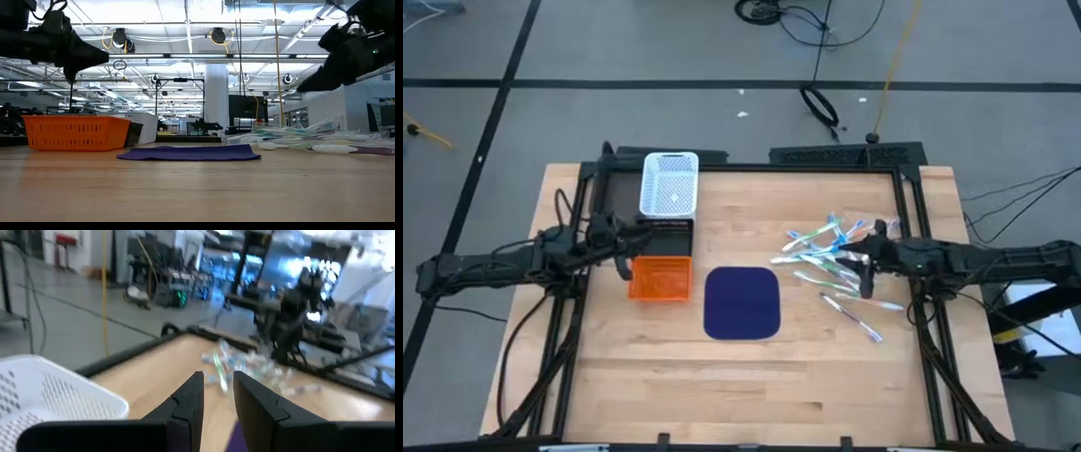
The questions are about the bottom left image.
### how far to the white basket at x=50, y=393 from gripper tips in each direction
9.0 inches left, then 4.5 inches down, then 5.9 inches forward

